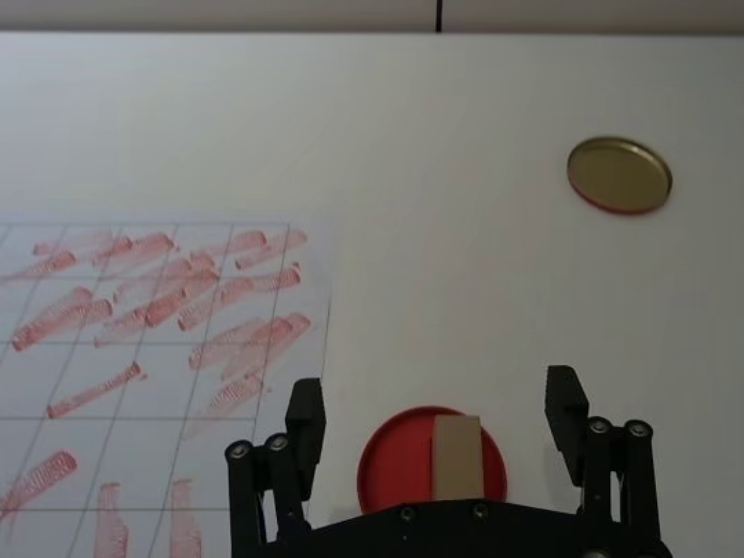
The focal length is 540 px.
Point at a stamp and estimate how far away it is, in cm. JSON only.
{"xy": [455, 456], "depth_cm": 21.8}
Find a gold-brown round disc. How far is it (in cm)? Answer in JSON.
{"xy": [620, 175], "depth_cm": 34.0}
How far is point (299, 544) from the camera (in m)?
0.106
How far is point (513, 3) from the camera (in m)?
0.407
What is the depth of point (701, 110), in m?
0.378
